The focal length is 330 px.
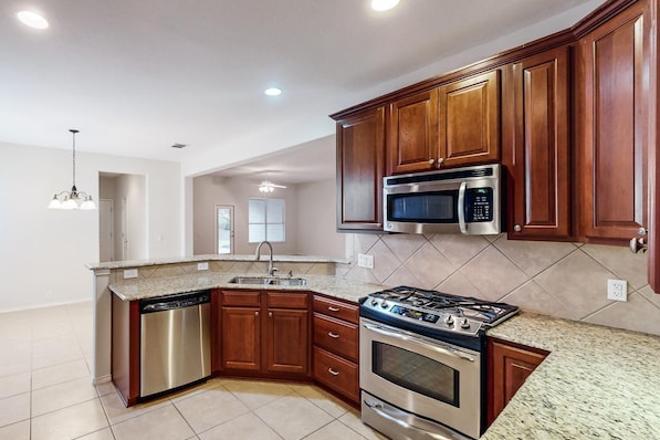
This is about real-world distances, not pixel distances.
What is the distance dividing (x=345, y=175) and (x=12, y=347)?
427cm

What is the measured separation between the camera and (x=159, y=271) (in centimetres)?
336

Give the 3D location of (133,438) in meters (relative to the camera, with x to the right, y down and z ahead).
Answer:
(-1.32, 1.47, 2.21)

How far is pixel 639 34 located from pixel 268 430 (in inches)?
117

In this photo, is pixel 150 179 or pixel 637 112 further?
pixel 150 179

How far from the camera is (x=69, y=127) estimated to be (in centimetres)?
418

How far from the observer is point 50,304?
17.7ft

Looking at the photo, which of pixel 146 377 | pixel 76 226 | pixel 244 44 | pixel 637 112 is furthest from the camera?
pixel 76 226

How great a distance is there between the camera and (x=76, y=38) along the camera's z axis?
6.96ft

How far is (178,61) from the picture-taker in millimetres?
2442

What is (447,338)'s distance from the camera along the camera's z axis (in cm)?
188

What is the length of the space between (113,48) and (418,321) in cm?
272

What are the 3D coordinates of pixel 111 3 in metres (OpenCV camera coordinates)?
(-1.19, -1.18, 1.78)

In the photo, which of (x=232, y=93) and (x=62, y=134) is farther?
(x=62, y=134)

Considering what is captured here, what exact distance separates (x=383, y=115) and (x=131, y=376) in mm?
2829

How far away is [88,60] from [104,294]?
1.95 m

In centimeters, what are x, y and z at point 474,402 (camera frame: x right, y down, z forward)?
(79, 99, 178)

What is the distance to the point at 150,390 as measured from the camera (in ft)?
8.67

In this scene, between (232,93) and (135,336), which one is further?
(232,93)

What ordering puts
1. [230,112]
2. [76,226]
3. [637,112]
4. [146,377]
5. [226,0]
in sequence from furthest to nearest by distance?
[76,226], [230,112], [146,377], [226,0], [637,112]

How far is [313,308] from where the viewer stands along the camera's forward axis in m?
2.82

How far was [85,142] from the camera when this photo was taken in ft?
16.2

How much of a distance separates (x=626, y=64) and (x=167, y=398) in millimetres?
3630
